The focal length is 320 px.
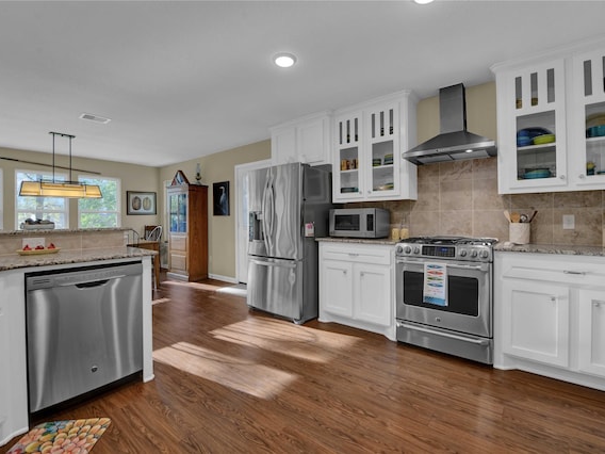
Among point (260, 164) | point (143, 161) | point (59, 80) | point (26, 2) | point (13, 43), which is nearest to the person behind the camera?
point (26, 2)

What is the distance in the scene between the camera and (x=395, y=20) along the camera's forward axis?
212 centimetres

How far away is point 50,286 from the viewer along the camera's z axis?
185 cm

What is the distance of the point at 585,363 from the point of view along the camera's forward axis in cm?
219

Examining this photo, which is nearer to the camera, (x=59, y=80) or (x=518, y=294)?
(x=518, y=294)

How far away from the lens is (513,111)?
2.73 metres

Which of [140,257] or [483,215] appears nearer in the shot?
[140,257]

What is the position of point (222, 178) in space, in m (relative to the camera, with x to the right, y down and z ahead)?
(-1.54, -0.93, 6.14)

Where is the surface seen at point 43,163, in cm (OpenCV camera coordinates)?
(-485, -119, 597)

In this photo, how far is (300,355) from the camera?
2.79m

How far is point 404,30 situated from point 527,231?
196 cm

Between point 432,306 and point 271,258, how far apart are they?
190 centimetres

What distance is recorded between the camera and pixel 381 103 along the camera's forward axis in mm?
3452

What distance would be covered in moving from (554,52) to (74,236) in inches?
157

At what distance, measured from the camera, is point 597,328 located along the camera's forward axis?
2.16m

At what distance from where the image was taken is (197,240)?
622 centimetres

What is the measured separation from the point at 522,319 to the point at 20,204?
24.8ft

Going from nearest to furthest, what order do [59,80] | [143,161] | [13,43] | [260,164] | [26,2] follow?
1. [26,2]
2. [13,43]
3. [59,80]
4. [260,164]
5. [143,161]

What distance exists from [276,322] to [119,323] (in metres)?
1.85

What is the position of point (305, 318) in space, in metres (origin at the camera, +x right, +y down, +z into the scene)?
(0.03, 1.04, 3.68)

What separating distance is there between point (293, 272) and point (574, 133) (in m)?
2.79

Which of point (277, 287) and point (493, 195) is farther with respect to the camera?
point (277, 287)

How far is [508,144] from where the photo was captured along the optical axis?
9.05 feet
